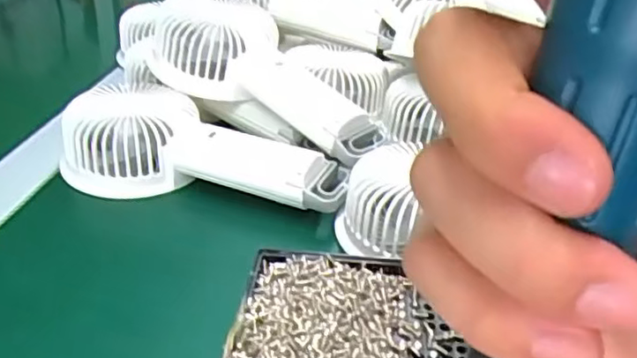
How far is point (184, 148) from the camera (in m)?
0.363
